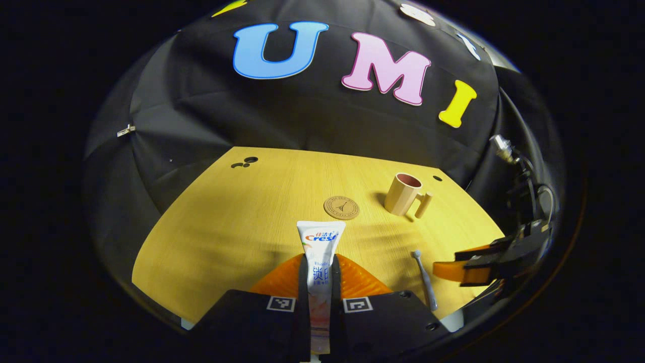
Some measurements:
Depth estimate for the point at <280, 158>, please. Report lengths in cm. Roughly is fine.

61 centimeters

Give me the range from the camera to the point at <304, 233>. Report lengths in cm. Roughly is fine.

13 centimeters

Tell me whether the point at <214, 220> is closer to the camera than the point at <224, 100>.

Yes

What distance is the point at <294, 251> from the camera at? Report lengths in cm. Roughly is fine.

27 centimeters

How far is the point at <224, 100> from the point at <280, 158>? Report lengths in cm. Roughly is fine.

35 centimeters

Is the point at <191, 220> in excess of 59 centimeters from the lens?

No

